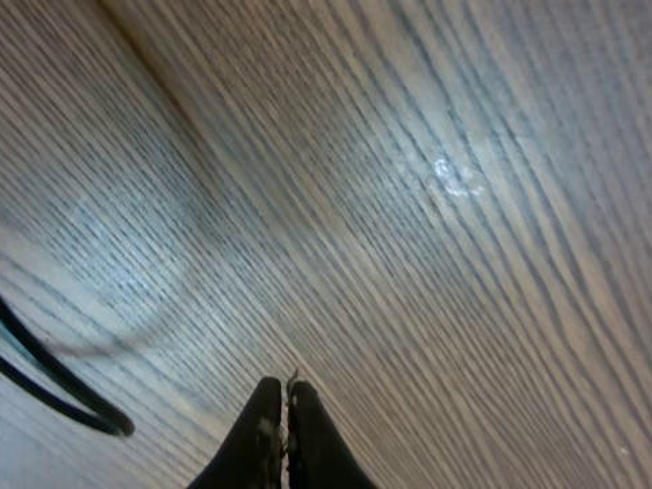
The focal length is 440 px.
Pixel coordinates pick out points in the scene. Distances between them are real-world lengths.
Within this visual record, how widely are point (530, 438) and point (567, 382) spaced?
0.034 metres

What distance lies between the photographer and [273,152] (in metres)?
0.142

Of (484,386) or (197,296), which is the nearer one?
(197,296)

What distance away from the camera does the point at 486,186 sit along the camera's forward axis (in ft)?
0.498

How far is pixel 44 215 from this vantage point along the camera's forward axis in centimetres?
14.6

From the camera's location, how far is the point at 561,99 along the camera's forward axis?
141 millimetres

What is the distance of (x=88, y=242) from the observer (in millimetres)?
152

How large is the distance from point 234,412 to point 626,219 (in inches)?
6.64

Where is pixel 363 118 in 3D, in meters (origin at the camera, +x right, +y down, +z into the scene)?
(0.011, -0.039, 0.139)

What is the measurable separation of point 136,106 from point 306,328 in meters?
0.099

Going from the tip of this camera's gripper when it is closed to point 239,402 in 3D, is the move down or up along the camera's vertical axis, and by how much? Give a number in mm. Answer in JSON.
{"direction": "down", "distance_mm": 35}

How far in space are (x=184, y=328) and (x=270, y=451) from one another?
0.113 m

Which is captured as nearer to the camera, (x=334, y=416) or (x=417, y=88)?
(x=417, y=88)

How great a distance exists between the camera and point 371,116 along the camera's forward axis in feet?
0.456

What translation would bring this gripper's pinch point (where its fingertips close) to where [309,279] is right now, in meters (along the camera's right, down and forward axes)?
(0.002, -0.021, 0.068)

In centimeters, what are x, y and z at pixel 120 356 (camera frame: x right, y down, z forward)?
(-8.4, 4.6, 17.4)

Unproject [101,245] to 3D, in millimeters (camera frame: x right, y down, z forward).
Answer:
(-81, 0, 152)

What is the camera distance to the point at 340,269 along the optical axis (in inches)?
6.38

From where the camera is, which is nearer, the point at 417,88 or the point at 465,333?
the point at 417,88

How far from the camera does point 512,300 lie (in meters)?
0.172

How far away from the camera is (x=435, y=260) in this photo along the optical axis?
0.162 metres

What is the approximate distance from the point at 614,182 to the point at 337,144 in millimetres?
94

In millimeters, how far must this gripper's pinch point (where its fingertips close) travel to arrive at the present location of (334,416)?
108

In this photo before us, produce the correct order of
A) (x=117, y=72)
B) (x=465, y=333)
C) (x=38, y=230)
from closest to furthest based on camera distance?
(x=117, y=72) < (x=38, y=230) < (x=465, y=333)

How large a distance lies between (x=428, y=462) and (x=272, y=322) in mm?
106

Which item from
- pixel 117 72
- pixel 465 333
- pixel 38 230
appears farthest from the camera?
pixel 465 333

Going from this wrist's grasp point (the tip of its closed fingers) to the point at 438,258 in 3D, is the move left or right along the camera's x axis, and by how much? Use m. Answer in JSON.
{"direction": "right", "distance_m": 0.048}
